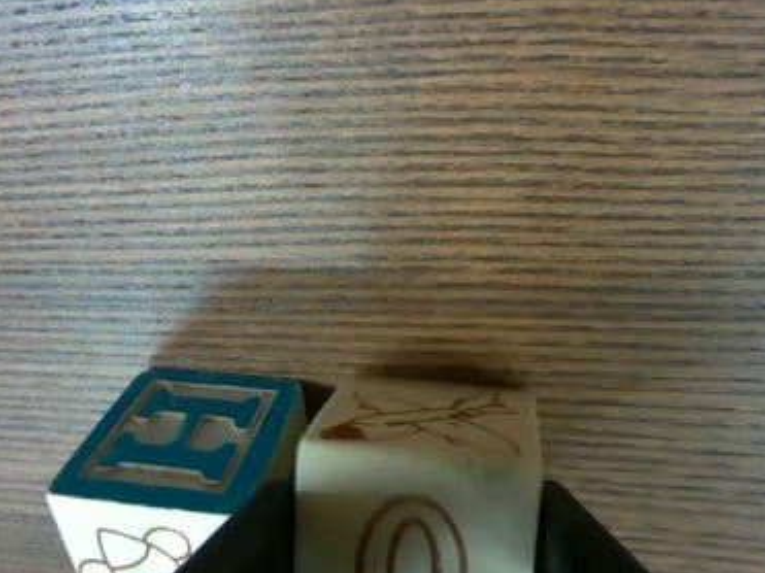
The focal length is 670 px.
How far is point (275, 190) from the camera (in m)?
0.10
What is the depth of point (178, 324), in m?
0.11
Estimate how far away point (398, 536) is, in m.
0.08
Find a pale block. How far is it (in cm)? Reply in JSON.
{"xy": [417, 452], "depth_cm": 8.2}
